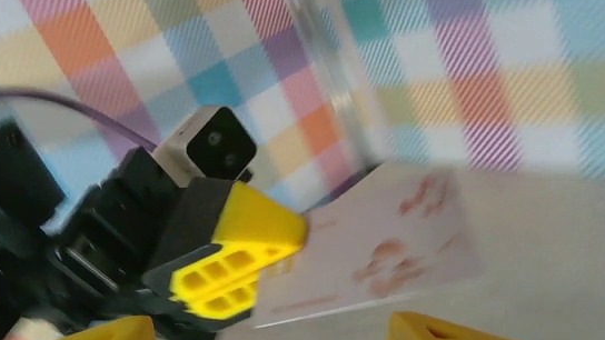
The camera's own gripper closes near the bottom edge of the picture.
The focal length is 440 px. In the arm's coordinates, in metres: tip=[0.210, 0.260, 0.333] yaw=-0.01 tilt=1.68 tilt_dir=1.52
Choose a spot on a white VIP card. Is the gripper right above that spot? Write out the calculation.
White VIP card: at (395, 243)
Spot straight below the gripper: below the picture
Gap right in the picture ≈ 0.037 m
Gap up in the picture ≈ 0.062 m
Picture right, in the arm's axes = (cos(yaw), sin(yaw)) = (cos(-0.01), sin(-0.01)) = (1.000, -0.010)
Picture up, in the arm's axes = (-sin(yaw), cos(yaw)) = (0.010, 1.000)
Move = gap right * picture right + gap up * picture up = 0.037 * (1.000, -0.010) + 0.062 * (0.010, 1.000) = (0.038, 0.062) m
Target = tip + move = (0.210, 0.260) + (0.038, 0.062) = (0.248, 0.322) m
Length of the move = sqrt(0.038^2 + 0.062^2) = 0.073 m
Lined up (within 0.02 m)? 0.073 >= 0.02, so no
